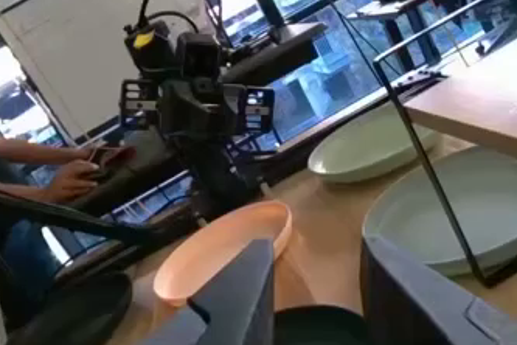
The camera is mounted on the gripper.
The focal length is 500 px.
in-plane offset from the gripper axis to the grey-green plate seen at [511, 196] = right: 7.9 inches and down: 4.7 inches
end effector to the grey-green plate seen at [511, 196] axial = 12.2 inches
